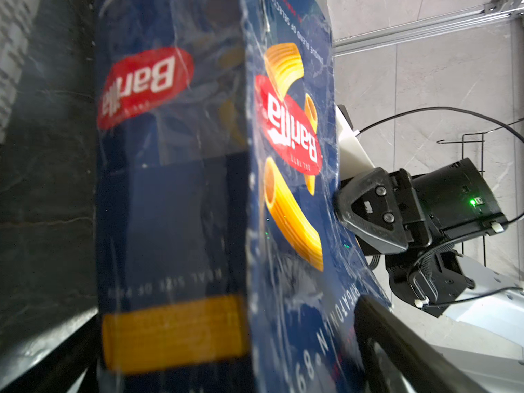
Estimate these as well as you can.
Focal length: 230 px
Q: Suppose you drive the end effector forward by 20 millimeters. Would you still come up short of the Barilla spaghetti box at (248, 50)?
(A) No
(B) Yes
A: A
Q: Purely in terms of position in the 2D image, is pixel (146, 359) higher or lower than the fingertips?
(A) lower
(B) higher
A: A
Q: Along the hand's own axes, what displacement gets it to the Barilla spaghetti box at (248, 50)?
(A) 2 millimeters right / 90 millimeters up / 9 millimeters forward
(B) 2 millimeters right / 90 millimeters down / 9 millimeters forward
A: A
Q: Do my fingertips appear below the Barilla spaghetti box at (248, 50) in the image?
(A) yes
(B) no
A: A
